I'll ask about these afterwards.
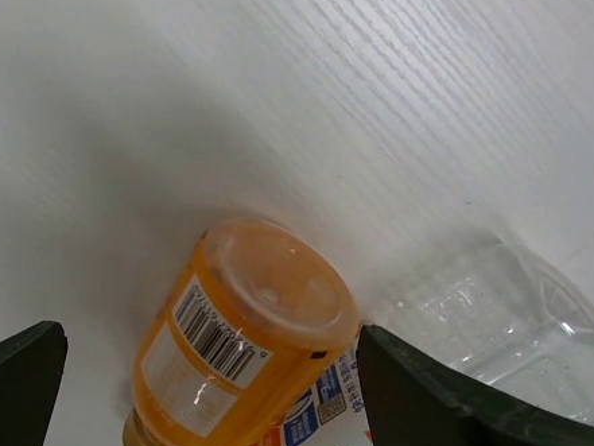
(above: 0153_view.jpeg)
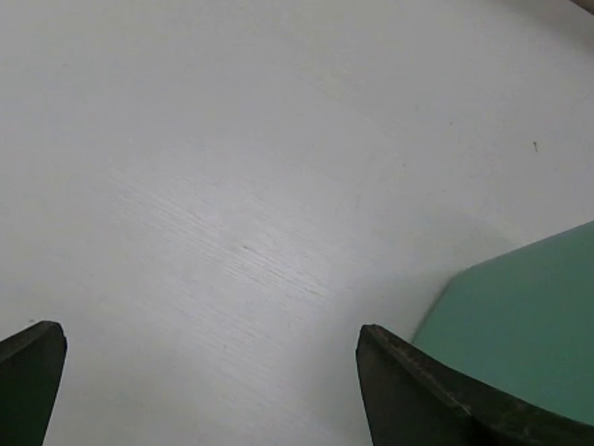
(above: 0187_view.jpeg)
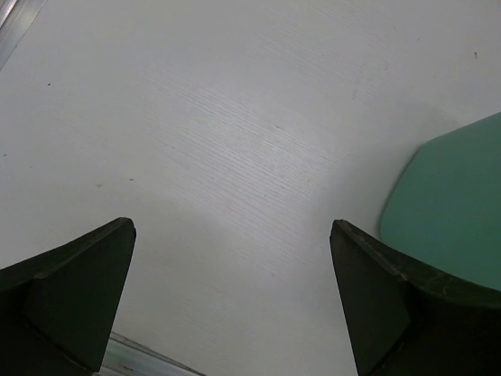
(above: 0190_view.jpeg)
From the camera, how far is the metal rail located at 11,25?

The metal rail located at 11,25 sits 395mm from the camera.

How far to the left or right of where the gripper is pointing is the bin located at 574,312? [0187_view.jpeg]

Measured sideways from the fingers, the position of the bin located at 574,312 is 184mm to the right.

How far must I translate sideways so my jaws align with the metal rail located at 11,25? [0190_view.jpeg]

The arm's lateral step to align the jaws with the metal rail located at 11,25 is 259mm to the left.

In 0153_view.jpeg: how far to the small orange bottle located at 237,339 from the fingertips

From the end effector fingertips to the small orange bottle located at 237,339 it is 16mm.

